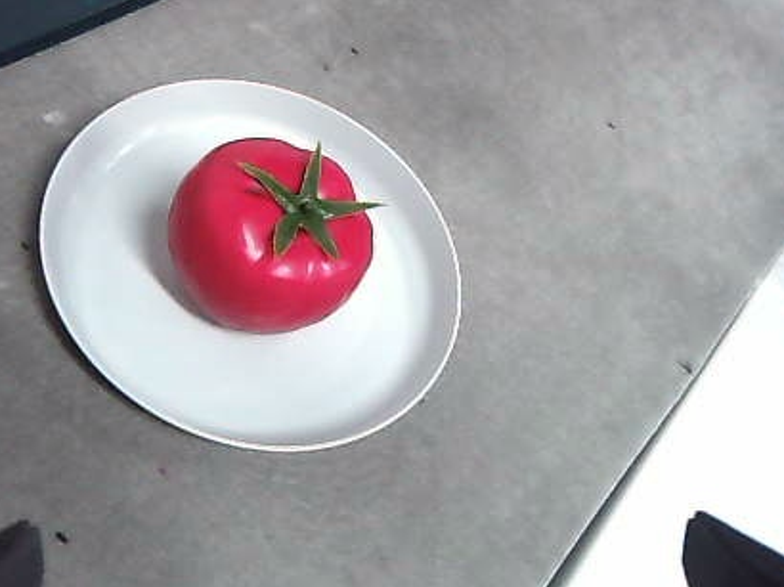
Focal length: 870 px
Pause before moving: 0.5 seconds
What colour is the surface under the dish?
The surface is grey.
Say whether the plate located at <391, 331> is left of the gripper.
no
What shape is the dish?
The dish is round.
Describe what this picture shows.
A red tomato with a green leafy top sits on a white plate on a grey surface.
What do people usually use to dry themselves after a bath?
A towel
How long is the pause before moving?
0.5 seconds
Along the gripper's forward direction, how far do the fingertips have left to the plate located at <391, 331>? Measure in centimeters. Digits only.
27.3
